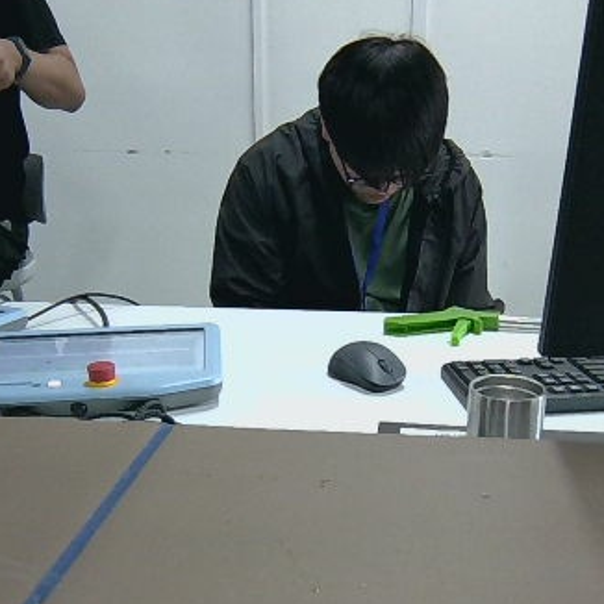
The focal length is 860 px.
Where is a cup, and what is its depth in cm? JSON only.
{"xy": [508, 404], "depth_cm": 62.3}
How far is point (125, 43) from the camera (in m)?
2.34
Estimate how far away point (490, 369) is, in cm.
97.5
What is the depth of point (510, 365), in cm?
98.9
